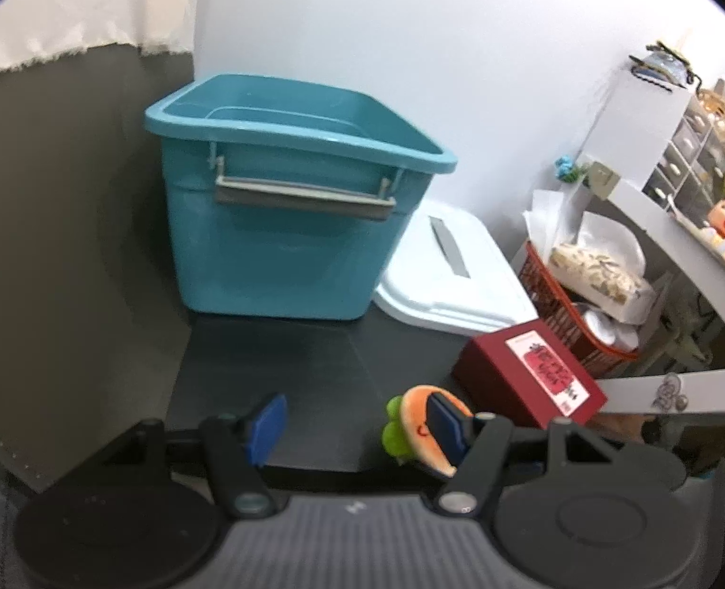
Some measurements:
(1) Locate a dark desk and estimate the distance from the camera (centimeters).
Solution: (287, 361), 24.1 cm
(2) The spot at pixel (544, 303) to the white lid at (453, 276), how far (centimeters)?
Solution: 15.4
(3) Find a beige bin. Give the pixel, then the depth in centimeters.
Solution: not found
(4) Locate the dark red box with one point.
Solution: (534, 376)
(5) Locate a teal bin with one point.
Solution: (287, 195)
